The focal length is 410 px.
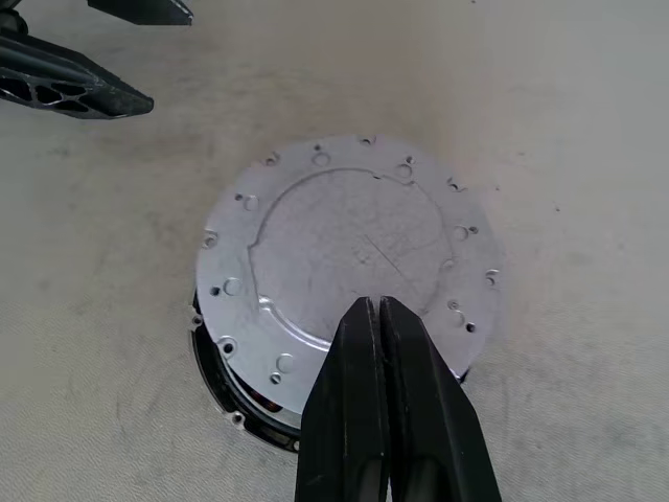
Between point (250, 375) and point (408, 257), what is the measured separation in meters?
0.049

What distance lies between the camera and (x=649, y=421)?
0.144 meters

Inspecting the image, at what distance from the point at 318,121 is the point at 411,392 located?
0.165 metres

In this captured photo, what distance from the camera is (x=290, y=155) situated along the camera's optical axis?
0.120 meters

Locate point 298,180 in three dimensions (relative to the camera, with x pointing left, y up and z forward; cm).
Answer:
(0.9, 1.9, 11.5)

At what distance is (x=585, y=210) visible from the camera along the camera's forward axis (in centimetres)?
18.4

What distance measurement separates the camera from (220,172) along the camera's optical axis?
18.9 cm

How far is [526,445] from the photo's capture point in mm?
141

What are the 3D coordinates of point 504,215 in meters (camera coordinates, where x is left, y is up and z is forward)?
(-0.077, 0.015, 0.180)

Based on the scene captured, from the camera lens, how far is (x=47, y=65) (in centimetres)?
13.5

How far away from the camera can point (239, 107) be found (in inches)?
8.19

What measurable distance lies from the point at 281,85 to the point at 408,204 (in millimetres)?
135

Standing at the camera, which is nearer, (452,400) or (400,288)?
(452,400)

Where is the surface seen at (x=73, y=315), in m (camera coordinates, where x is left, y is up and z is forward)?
(0.100, -0.025, 0.160)

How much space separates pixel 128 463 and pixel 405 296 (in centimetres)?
11.3

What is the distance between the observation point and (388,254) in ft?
0.353

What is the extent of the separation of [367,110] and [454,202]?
0.366 feet

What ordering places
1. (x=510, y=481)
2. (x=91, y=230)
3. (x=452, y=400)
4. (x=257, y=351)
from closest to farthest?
1. (x=452, y=400)
2. (x=257, y=351)
3. (x=510, y=481)
4. (x=91, y=230)

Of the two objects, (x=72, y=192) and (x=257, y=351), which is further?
(x=72, y=192)

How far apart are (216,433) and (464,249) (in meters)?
0.105

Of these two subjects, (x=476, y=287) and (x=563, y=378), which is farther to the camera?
(x=563, y=378)

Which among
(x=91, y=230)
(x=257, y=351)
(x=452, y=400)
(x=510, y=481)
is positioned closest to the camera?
(x=452, y=400)

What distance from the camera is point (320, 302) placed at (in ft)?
0.334
